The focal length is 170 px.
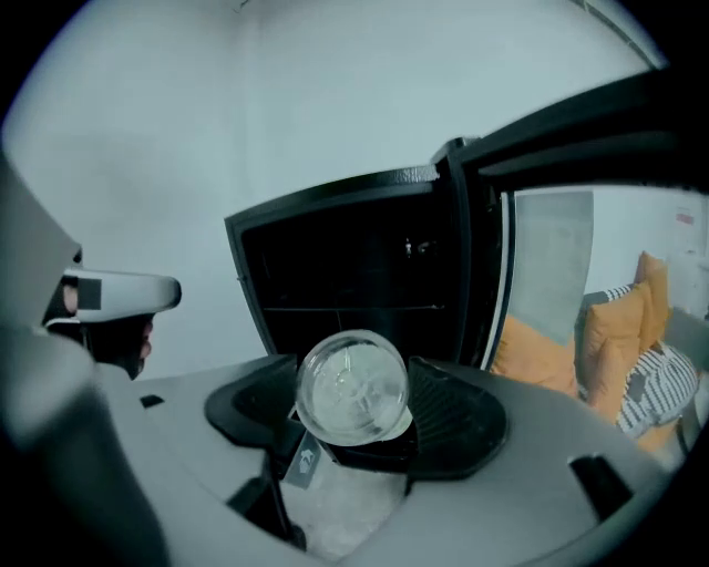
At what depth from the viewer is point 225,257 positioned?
55.4 centimetres

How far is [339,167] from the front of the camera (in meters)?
0.494

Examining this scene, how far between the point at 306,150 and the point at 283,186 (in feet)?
0.512

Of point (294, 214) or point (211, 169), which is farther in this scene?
point (211, 169)

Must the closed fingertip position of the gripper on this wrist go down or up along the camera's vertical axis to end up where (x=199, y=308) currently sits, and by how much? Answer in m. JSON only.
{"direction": "down", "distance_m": 0.051}

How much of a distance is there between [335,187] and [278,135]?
57.2 cm

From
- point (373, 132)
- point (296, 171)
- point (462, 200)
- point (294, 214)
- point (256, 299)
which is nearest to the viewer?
point (462, 200)

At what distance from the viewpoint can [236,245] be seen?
260 millimetres

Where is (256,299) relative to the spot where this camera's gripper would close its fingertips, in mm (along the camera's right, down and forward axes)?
(-172, -12, 177)

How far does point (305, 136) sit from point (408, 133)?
350 mm

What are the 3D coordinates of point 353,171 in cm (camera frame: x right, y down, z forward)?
(0.3, -34.5, 48.8)

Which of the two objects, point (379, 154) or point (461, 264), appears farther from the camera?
point (379, 154)

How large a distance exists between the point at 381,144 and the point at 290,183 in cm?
34.0

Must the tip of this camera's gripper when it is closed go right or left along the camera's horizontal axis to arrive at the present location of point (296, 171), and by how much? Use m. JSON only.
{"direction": "left", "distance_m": 0.196}

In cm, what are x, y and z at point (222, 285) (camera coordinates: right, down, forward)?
(-49.2, 2.9, 53.4)

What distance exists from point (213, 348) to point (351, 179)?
2.227 ft

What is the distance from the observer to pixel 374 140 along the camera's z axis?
0.439 meters

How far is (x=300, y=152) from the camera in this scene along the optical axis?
497 mm

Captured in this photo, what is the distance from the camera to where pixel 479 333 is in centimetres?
15.4

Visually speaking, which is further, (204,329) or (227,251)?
(227,251)

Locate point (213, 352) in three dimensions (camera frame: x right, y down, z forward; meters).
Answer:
(-0.497, 0.268, 0.462)

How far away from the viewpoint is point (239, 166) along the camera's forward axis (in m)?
0.516

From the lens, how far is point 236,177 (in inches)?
20.95

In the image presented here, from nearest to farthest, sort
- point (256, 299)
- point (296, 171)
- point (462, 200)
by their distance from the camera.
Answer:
point (462, 200) → point (256, 299) → point (296, 171)

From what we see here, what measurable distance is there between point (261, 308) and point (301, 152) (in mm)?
543

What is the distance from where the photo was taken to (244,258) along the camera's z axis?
0.263 metres

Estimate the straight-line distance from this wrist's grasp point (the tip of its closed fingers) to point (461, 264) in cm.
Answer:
14.7
